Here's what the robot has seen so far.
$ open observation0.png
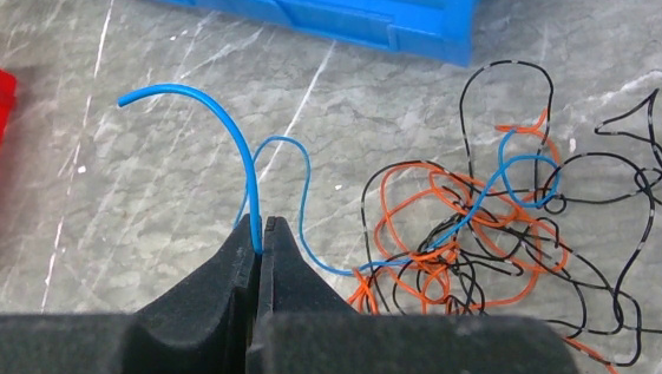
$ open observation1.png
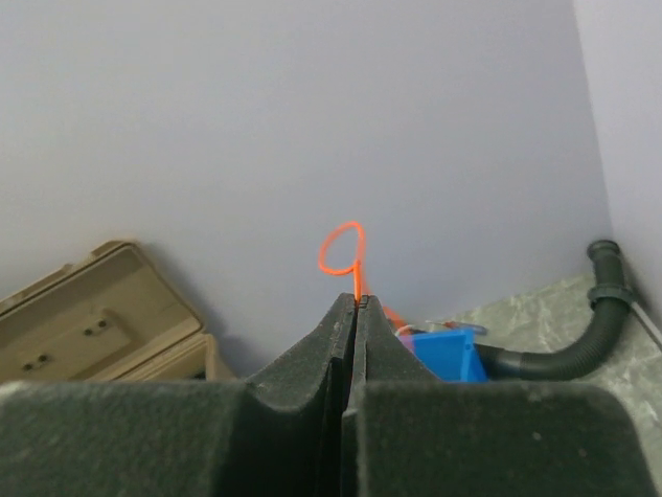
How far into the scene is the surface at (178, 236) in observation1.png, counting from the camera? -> roughly 0.824 m
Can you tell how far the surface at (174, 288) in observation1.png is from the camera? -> roughly 0.864 m
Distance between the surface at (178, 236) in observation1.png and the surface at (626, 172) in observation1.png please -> roughly 0.726 m
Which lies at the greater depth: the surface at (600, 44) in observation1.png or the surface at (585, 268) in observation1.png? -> the surface at (585, 268) in observation1.png
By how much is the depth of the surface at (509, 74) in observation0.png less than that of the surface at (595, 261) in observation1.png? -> 0.454 m
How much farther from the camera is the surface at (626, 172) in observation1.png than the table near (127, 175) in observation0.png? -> 0.244 m
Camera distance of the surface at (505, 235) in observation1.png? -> roughly 0.780 m
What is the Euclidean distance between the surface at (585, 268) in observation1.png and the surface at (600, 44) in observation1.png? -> roughly 0.419 m
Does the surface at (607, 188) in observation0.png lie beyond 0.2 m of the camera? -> yep
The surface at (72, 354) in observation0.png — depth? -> roughly 0.031 m
